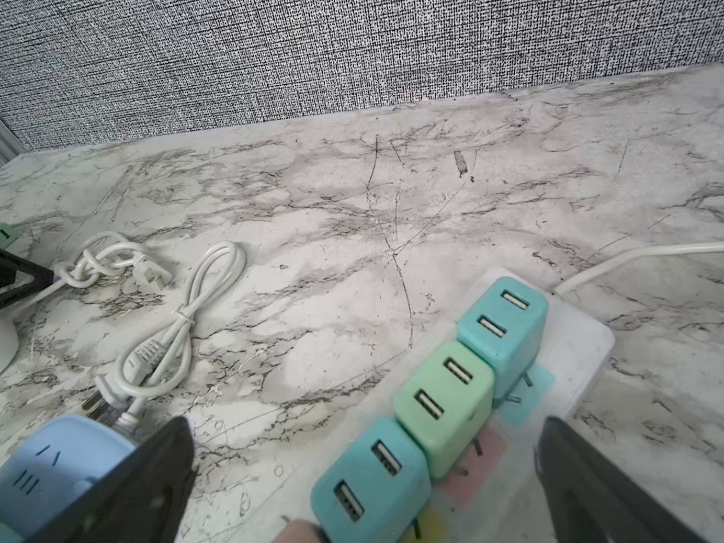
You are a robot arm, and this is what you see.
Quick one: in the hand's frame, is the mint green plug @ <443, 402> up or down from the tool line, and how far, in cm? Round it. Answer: down 3
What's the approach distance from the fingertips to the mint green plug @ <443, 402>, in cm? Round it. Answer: 4
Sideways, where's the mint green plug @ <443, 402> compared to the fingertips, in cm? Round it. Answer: right 3
